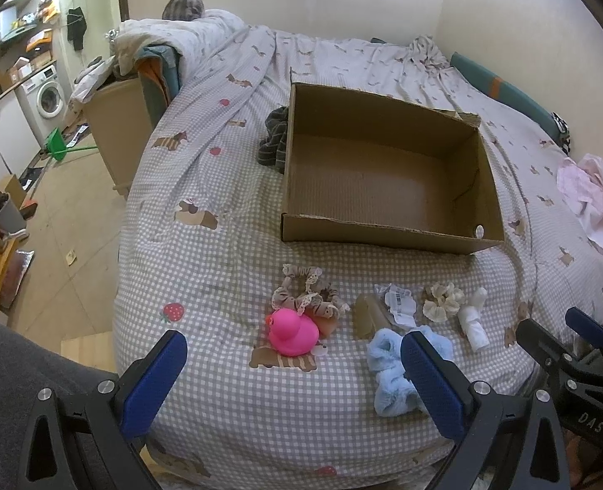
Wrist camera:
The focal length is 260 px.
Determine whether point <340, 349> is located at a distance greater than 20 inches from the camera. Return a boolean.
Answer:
False
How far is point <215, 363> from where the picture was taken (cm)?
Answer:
20.6 centimeters.
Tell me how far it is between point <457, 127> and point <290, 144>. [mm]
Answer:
264 millimeters.
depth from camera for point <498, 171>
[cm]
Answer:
47.0 centimeters.
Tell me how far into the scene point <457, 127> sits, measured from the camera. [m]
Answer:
0.307 meters.
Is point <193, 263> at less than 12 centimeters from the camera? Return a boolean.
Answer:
False
